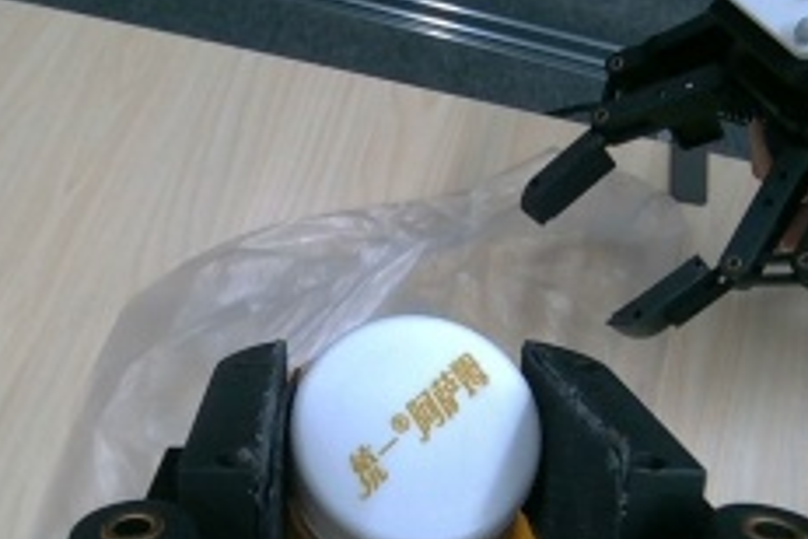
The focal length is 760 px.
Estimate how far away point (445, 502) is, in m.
0.088
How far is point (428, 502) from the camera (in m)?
0.088
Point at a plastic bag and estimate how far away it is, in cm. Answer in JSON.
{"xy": [449, 257], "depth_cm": 41.7}
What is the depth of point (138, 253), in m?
0.427
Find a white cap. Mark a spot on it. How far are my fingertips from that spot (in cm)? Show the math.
Where the fingertips would meet: pixel (404, 407), depth ≈ 11.4 cm
White cap: pixel (414, 425), depth ≈ 9.1 cm
Forward = object depth − fingertip depth = 9.1 − 11.4 = -2.3 cm
Right of the fingertips ≈ -0.1 cm
Down from the fingertips ≈ 0.1 cm
Straight-line distance = √(forward² + right² + down²) = √((-2.3)² + (-0.1)² + 0.1²) = 2.3 cm
